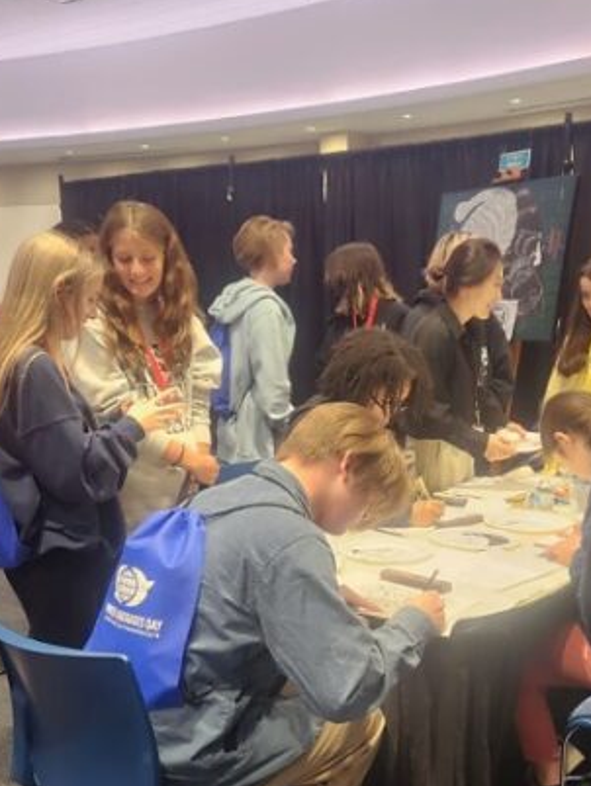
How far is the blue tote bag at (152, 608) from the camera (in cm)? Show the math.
Endpoints: (186, 505), (148, 709)
Actual size ~ 32.8 cm
Size in pixels = sqrt((186 - 148)**2 + (709 - 505)**2) = 208 px
Focal length ~ 990 px
Depth = focal length * actual size / size in pixels = 990 * 32.8 / 208 = 156.1 cm
